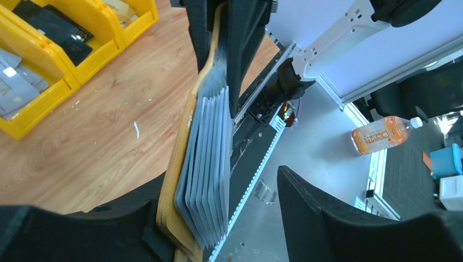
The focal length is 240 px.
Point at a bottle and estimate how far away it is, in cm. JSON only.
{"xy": [377, 136], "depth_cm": 76.4}
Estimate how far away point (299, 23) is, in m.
0.810
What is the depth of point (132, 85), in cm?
47.0
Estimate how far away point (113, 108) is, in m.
0.434
